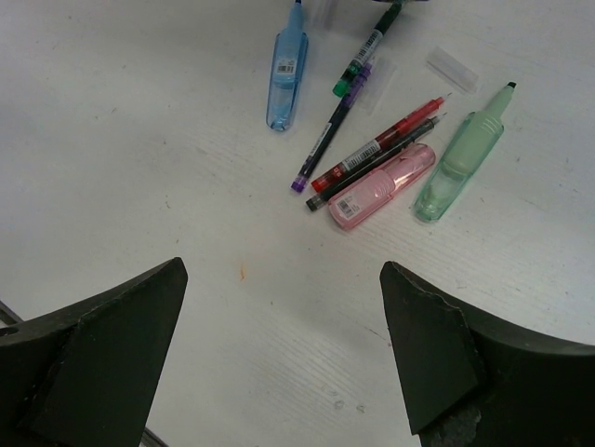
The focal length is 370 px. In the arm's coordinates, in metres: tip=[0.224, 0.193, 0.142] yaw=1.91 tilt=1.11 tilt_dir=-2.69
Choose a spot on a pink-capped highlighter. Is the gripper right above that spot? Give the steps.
Pink-capped highlighter: at (375, 190)
Going straight down, the gripper lands at: (327, 286)
Gap right in the image ≈ 0.038 m
Gap up in the image ≈ 0.067 m
Image right, in the arm's axes = (cos(yaw), sin(yaw)) = (cos(1.91), sin(1.91)) = (-0.333, 0.943)
Image up, in the arm's axes = (-sin(yaw), cos(yaw)) = (-0.943, -0.333)
Move = gap right · image right + gap up · image up = 0.038 · (-0.333, 0.943) + 0.067 · (-0.943, -0.333) = (-0.076, 0.014) m
Goal = tip + move = (0.224, 0.193) + (-0.076, 0.014) = (0.148, 0.207) m
Length of the move = √((-0.076)² + 0.014²) = 0.077 m
Lined up (within 0.02 m)? 0.077 ≥ 0.02, so no
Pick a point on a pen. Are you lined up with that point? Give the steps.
Pen: at (344, 107)
Going straight down, the gripper lands at: (327, 286)
Gap right in the image ≈ 0.017 m
Gap up in the image ≈ 0.136 m
Image right, in the arm's axes = (cos(yaw), sin(yaw)) = (cos(1.91), sin(1.91)) = (-0.333, 0.943)
Image up, in the arm's axes = (-sin(yaw), cos(yaw)) = (-0.943, -0.333)
Move = gap right · image right + gap up · image up = 0.017 · (-0.333, 0.943) + 0.136 · (-0.943, -0.333) = (-0.134, -0.029) m
Goal = tip + move = (0.224, 0.193) + (-0.134, -0.029) = (0.090, 0.164) m
Length of the move = √((-0.134)² + (-0.029)²) = 0.137 m
Lined up (within 0.02 m)? 0.137 ≥ 0.02, so no
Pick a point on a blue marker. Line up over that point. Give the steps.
Blue marker: at (292, 39)
Going straight down, the gripper lands at: (327, 286)
Gap right in the image ≈ -0.022 m
Gap up in the image ≈ 0.196 m
Image right, in the arm's axes = (cos(yaw), sin(yaw)) = (cos(1.91), sin(1.91)) = (-0.333, 0.943)
Image up, in the arm's axes = (-sin(yaw), cos(yaw)) = (-0.943, -0.333)
Move = gap right · image right + gap up · image up = -0.022 · (-0.333, 0.943) + 0.196 · (-0.943, -0.333) = (-0.178, -0.086) m
Goal = tip + move = (0.224, 0.193) + (-0.178, -0.086) = (0.046, 0.107) m
Length of the move = √((-0.178)² + (-0.086)²) = 0.198 m
Lined up before moving (within 0.02 m)? 0.198 ≥ 0.02, so no
